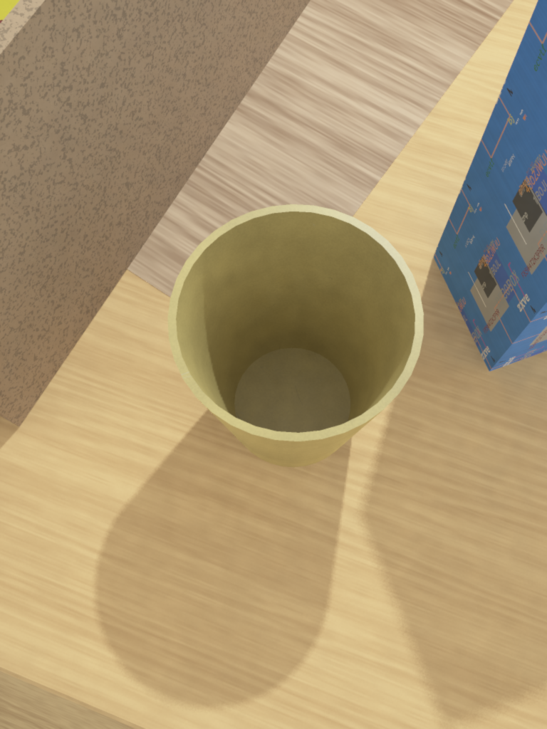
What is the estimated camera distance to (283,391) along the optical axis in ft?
1.21

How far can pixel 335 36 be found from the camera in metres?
0.45

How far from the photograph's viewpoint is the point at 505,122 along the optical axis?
27.6 centimetres

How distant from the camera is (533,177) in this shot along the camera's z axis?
10.63 inches

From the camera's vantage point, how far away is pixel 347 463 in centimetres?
36.1

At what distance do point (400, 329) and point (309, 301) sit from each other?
0.211 feet

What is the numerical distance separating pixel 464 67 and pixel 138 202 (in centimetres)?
21.4

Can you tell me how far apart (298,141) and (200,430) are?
0.18 meters

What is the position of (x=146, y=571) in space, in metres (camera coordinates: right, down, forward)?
(-0.060, 0.097, 0.346)

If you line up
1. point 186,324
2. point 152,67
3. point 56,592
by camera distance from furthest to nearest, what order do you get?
point 56,592
point 152,67
point 186,324

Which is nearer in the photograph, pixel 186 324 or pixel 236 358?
pixel 186 324

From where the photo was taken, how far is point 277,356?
1.231 feet

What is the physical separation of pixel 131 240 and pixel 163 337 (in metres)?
0.05

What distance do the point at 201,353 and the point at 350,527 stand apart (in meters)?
0.12

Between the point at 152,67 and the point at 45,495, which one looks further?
the point at 45,495

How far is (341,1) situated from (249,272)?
9.57 inches

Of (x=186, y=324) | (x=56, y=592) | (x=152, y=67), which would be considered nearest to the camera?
(x=186, y=324)

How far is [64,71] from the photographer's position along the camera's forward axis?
10.49 inches

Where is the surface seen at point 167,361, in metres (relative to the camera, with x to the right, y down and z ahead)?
(-0.055, -0.002, 0.379)

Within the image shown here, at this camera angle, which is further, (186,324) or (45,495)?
(45,495)

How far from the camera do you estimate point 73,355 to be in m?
0.38

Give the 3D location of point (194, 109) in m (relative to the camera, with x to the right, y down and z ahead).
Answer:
(-0.041, -0.131, 0.378)

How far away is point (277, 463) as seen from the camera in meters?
0.35
